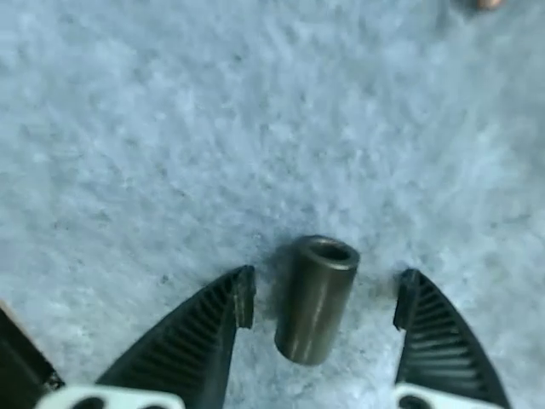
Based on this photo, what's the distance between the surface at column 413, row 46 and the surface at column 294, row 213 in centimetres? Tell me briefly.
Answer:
Around 5.2 cm, point to point.
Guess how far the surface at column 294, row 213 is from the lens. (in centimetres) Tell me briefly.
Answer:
Maybe 11.0 cm.
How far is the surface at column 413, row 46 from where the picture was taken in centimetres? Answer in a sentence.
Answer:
It's 9.4 cm away.
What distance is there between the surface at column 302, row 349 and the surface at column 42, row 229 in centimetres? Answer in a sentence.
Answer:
I'd say 8.3 cm.
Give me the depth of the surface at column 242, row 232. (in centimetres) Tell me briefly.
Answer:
Around 11.2 cm.
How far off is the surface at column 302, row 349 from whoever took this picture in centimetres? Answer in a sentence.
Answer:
I'd say 11.2 cm.
